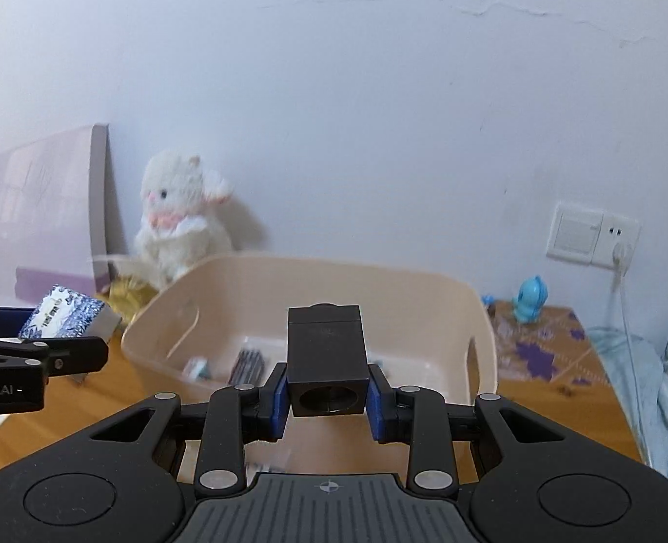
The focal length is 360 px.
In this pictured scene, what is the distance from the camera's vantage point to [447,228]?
1.727ft

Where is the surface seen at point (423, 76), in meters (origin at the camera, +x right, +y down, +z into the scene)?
(0.124, -0.270, 0.440)

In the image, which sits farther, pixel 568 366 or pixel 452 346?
pixel 568 366

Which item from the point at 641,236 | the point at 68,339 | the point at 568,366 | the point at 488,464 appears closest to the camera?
the point at 488,464

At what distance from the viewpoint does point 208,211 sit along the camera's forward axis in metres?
0.517

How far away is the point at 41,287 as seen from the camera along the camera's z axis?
0.634m

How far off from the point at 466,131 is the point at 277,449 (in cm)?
45.4

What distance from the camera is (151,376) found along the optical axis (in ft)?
0.774

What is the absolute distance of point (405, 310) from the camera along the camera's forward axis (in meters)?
0.387

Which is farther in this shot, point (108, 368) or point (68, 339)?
point (108, 368)

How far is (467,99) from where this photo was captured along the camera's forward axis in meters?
0.441

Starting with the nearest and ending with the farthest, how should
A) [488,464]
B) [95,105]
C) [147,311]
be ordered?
[488,464] → [147,311] → [95,105]

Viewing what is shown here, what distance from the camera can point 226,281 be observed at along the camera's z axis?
16.09 inches

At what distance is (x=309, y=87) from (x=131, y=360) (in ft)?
1.395

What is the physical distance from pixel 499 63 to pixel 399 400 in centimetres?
49.3

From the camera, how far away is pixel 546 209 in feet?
1.568

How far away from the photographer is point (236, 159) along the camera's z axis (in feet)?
1.794

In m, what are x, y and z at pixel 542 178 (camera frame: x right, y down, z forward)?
(0.306, -0.140, 0.462)

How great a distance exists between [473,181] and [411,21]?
248mm

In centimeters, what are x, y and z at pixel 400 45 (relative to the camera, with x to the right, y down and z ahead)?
(9.2, -31.2, 42.7)

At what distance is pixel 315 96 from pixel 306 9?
140 millimetres

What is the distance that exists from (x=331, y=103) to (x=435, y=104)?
0.146 m

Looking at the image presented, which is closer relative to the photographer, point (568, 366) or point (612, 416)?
point (612, 416)
